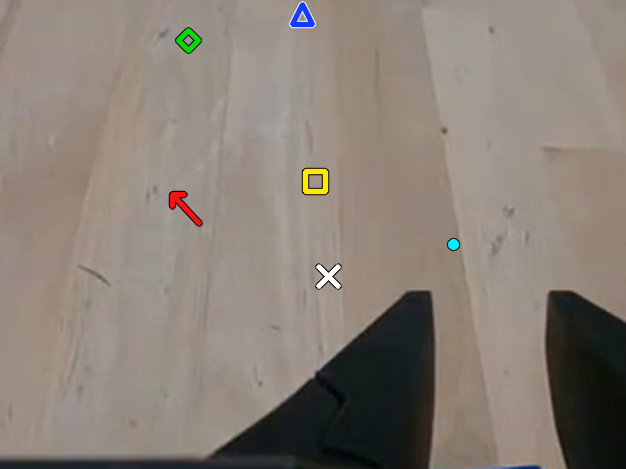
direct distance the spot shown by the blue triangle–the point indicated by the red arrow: 0.128 m
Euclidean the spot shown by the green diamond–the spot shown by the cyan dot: 0.156 m
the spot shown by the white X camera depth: 0.259 m
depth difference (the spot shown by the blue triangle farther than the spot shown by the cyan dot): 0.076 m
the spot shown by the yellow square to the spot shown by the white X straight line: 0.045 m
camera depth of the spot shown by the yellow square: 0.285 m
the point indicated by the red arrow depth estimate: 0.276 m
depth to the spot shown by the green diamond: 0.329 m
